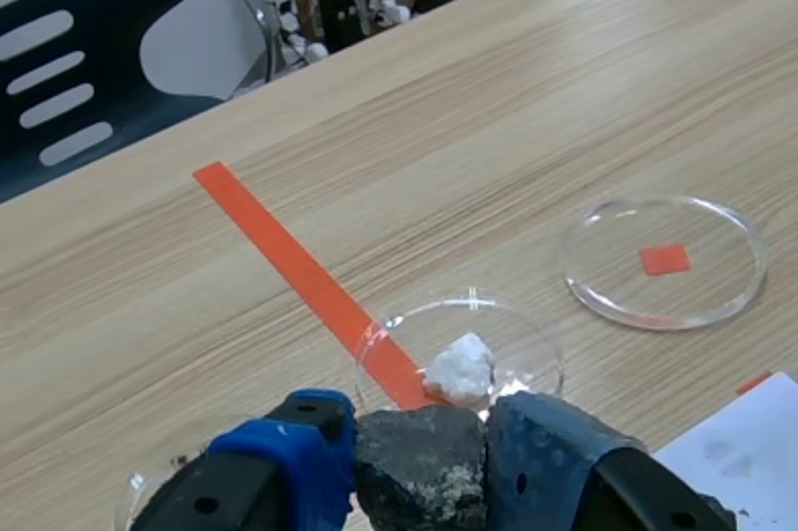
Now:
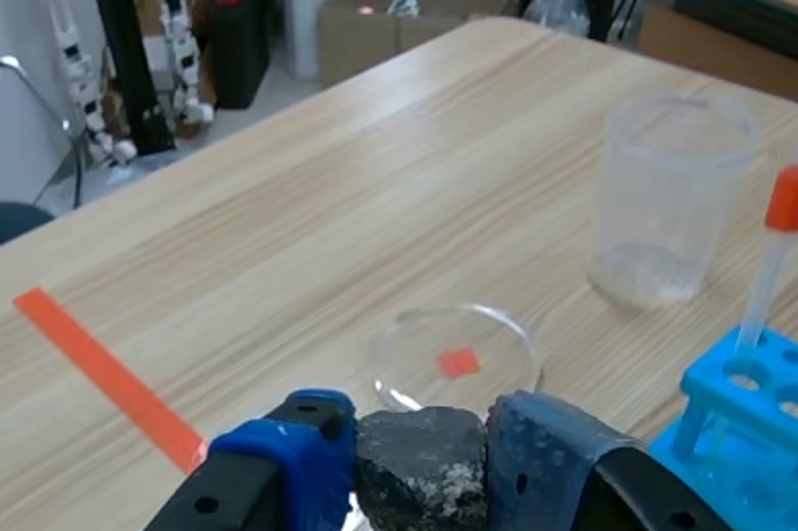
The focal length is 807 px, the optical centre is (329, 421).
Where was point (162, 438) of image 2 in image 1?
[330, 316]
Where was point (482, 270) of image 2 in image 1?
[703, 161]
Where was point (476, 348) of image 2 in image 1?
[687, 245]
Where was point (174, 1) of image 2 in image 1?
out of view
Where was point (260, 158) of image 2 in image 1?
[459, 35]
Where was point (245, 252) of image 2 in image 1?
[435, 132]
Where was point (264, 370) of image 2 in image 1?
[444, 255]
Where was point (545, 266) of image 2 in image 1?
[782, 159]
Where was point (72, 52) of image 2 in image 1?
out of view
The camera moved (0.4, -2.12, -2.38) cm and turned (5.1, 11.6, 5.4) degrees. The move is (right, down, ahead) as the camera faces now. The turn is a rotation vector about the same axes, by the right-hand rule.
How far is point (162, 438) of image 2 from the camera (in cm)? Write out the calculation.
Match in image 1: (330, 316)
Lens distortion: small
With the camera's turn undone = (330, 316) rotated by (-5.1, -11.6, -5.4) degrees = (158, 395)
Shift in y = 395 − 438 = -43 px
Pixels from centre = 395 − 421 = -26 px
Depth = (focal length × move down − pixels from centre × move ahead) / shift = (807 × (-2.12) − (-26) × (-2.38)) / (-43) = (-1710.84 − 61.88) / (-43) = -1772.72 / (-43) = 41.2 cm
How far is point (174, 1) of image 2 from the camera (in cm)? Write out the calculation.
Match in image 1: out of view, so can't triangulate
Estimated depth ≈ 188.4 cm
